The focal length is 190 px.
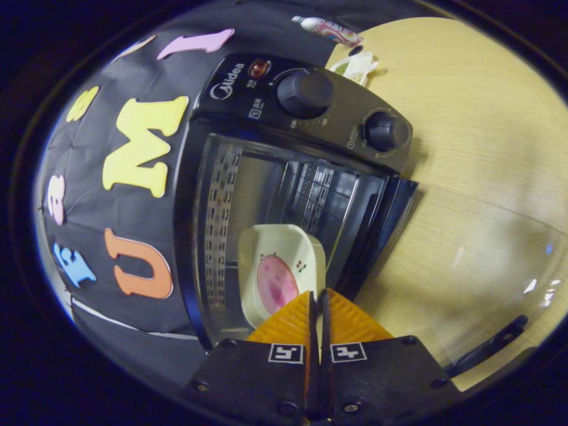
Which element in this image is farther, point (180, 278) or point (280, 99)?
point (180, 278)

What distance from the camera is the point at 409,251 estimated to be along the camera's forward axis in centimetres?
15.8

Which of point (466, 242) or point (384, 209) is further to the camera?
point (384, 209)

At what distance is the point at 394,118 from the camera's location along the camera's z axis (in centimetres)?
10.9

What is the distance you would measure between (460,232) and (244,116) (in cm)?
19.5

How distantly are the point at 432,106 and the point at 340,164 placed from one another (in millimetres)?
150

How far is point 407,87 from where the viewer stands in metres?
0.159

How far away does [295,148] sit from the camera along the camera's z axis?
12.4cm

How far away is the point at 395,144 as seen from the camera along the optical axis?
0.385 feet

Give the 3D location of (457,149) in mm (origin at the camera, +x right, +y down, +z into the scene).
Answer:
(159, -71, 113)

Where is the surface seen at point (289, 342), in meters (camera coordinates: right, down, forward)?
(0.000, 0.073, 0.075)

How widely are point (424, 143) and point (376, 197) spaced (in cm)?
9.1

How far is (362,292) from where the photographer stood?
209mm

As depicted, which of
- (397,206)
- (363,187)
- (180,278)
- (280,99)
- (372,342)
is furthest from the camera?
(363,187)

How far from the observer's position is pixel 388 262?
18.1 cm

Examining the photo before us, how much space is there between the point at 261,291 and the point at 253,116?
210 millimetres

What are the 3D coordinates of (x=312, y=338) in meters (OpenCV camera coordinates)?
(0.011, 0.073, 0.077)

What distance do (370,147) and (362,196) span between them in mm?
65

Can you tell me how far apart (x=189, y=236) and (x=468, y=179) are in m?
0.234

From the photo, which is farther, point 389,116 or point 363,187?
point 363,187

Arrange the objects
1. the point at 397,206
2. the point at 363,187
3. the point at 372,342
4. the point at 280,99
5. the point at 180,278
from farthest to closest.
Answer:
the point at 363,187 → the point at 397,206 → the point at 180,278 → the point at 280,99 → the point at 372,342

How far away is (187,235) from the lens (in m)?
0.122

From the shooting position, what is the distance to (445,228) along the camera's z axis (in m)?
0.125
